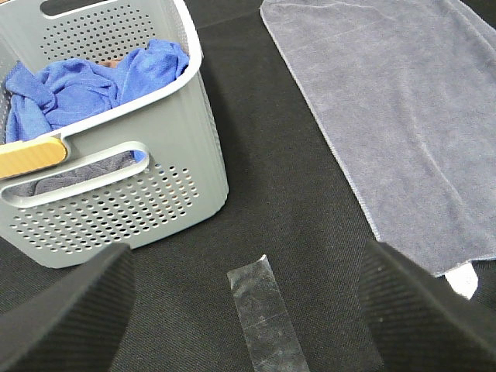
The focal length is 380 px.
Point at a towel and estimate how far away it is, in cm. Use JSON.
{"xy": [403, 108], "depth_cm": 50.8}
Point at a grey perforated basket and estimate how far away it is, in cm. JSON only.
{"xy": [154, 148], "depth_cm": 32.7}
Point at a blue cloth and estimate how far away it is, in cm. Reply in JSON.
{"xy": [85, 80], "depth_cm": 52.8}
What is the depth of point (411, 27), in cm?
62.4
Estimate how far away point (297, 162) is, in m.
0.48
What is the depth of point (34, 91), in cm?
49.6
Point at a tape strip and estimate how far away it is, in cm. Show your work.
Pixel: (263, 321)
Endpoints: (242, 329), (287, 312)
Size in pixels = sqrt((287 - 242)**2 + (329 - 312)**2) = 48 px
Actual size ~ 4.5 cm
Distance from the camera = focal length * actual size / size in pixels = 380 * 4.5 / 48 = 35.6 cm
